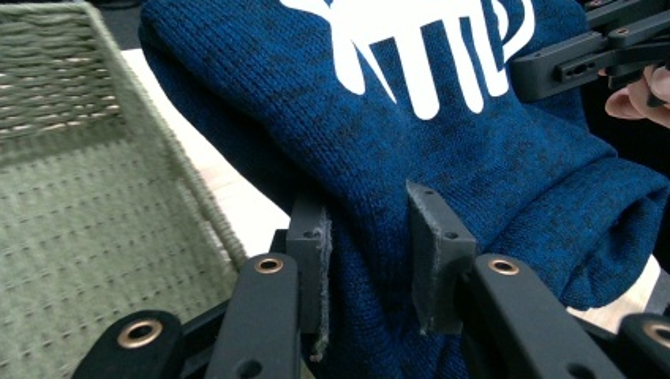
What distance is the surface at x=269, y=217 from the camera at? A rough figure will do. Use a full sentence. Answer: The surface at x=269, y=217 lies at roughly 33 cm from the camera.
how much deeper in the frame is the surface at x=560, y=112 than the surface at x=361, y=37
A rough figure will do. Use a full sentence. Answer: The surface at x=560, y=112 is farther from the camera than the surface at x=361, y=37 by 10 cm.
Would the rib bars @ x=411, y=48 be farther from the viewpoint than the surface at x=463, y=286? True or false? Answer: true
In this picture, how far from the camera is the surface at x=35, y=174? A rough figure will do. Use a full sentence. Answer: From the lens, the surface at x=35, y=174 is about 29 cm away.
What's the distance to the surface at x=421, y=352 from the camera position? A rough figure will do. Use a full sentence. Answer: The camera is separated from the surface at x=421, y=352 by 10 cm.
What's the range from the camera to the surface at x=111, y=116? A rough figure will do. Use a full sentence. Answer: Seen from the camera, the surface at x=111, y=116 lies at a depth of 34 cm.
